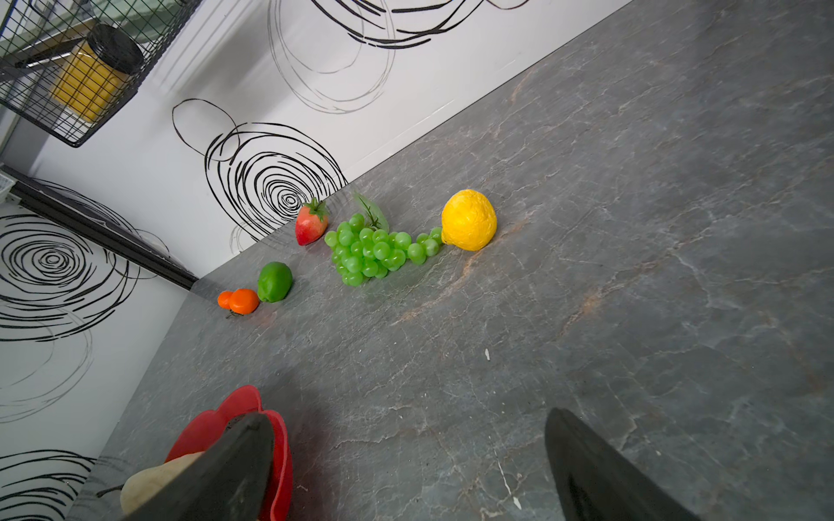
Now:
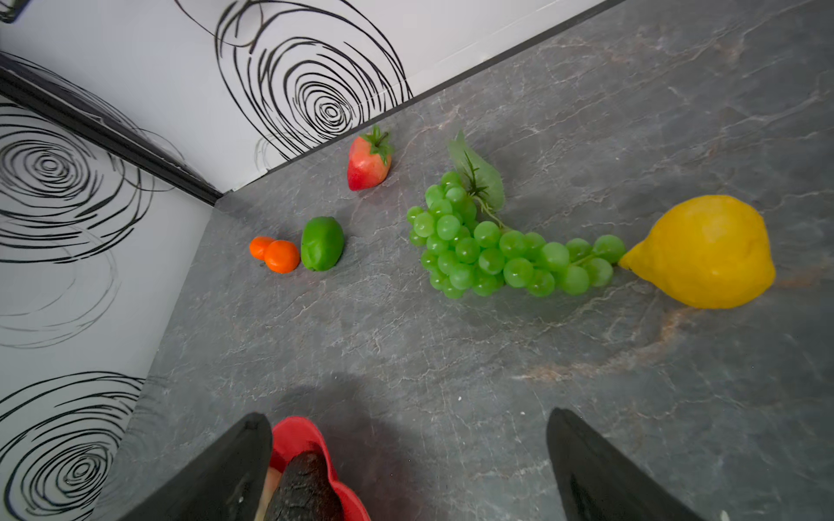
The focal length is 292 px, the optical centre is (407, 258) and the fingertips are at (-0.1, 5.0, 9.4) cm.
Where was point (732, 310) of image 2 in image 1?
[490, 248]
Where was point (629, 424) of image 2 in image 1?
[447, 325]
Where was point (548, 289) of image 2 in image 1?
[402, 260]
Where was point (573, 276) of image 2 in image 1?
[412, 248]
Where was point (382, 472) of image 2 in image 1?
[305, 423]
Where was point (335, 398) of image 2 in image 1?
[276, 388]
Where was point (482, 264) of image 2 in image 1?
[364, 253]
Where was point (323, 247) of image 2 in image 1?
[274, 281]
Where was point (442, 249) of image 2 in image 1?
[345, 253]
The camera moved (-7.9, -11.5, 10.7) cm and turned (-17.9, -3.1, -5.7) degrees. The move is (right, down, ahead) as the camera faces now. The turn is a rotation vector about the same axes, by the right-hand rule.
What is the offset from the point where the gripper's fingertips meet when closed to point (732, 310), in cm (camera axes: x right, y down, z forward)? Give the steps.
Match in image 1: (490, 248)
Lens distortion: small
Without the rotation = (490, 248) rotated by (17.9, 3.1, 5.7) degrees = (518, 162)
Disparity in x = 518 - 732 = -214 px
Pixels from centre = 518 - 407 = 111 px
Depth = (focal length * move right - pixels from centre * move ahead) / disparity = (292 * (-7.9) - 111 * 10.7) / (-214) = (-2306.8 - 1187.7) / (-214) = -3494.5 / (-214) = 16.3 cm
Right of the camera: about 18.2 cm
Down from the camera: about 2.7 cm
Offset = (right, down, depth) - fingertips = (18.2, 2.7, 16.3) - (-0.1, 5.0, 9.4) = (18.3, -2.3, 6.9) cm
Between the fingers? no
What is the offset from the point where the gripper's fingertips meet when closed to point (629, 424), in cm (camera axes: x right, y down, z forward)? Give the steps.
Match in image 1: (447, 325)
Lens distortion: small
Without the rotation = (447, 325) rotated by (17.9, 3.1, 5.7) degrees = (460, 237)
Disparity in y = 237 - 424 = -187 px
Pixels from centre = 237 - 258 = -21 px
Depth = (focal length * move down - pixels from centre * move ahead) / disparity = (292 * (-11.5) - (-21) * 10.7) / (-187) = (-3358 - (-224.7)) / (-187) = -3133.3 / (-187) = 16.8 cm
Right of the camera: about 12.8 cm
Down from the camera: about 9.0 cm
Offset = (right, down, depth) - fingertips = (12.8, 9.0, 16.8) - (-0.1, 5.0, 9.4) = (12.9, 4.0, 7.4) cm
Between the fingers? no
